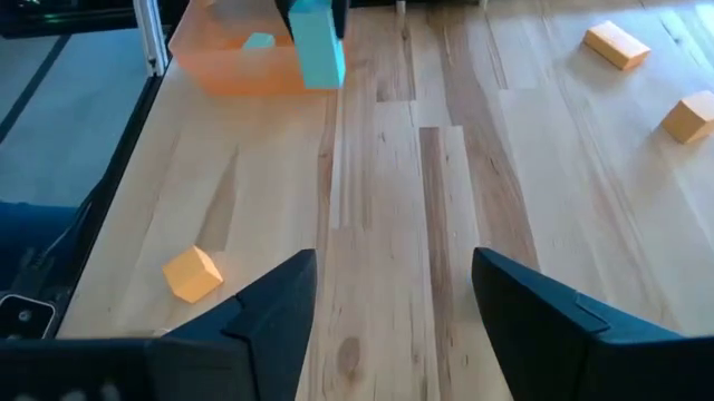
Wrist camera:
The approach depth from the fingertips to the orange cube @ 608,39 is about 33.6 cm.
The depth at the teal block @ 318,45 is 27.6 cm.
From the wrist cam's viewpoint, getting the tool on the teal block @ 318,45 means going up.
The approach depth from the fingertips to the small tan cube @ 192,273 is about 15.2 cm.
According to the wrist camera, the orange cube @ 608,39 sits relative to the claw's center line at 8.4 cm up.
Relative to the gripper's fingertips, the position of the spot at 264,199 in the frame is higher.
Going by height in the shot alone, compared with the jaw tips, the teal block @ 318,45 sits higher.
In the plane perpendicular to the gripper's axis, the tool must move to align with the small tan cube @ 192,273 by 14.8 cm to the left and 9.9 cm down.
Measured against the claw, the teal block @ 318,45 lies left.
